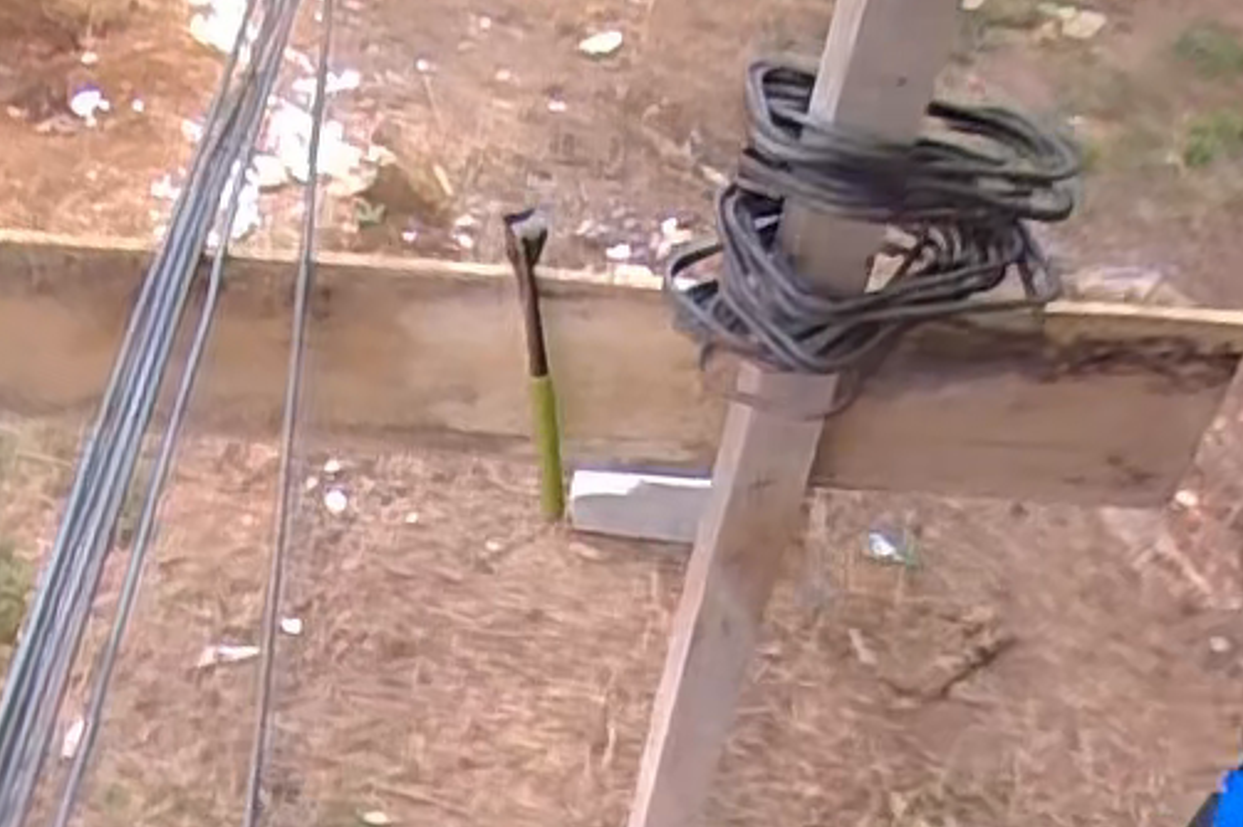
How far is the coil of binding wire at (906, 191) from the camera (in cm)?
82.2
